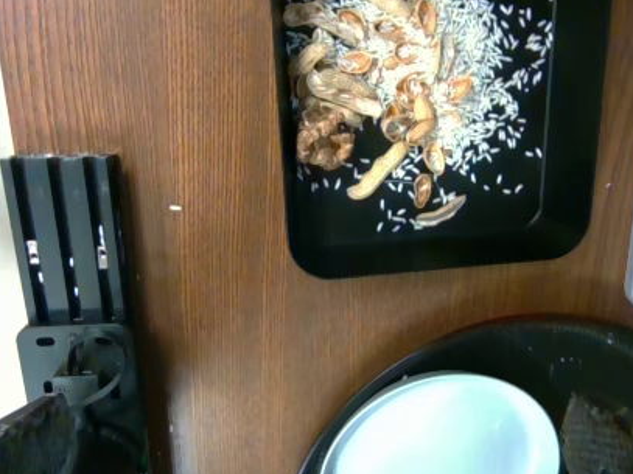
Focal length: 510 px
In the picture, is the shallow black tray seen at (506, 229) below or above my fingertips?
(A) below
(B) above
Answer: (B)
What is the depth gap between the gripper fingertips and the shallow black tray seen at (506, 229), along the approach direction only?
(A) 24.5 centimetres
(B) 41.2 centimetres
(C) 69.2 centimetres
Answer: (A)
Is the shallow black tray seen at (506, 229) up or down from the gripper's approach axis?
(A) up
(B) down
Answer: (B)
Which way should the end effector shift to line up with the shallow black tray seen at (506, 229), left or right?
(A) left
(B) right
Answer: (B)
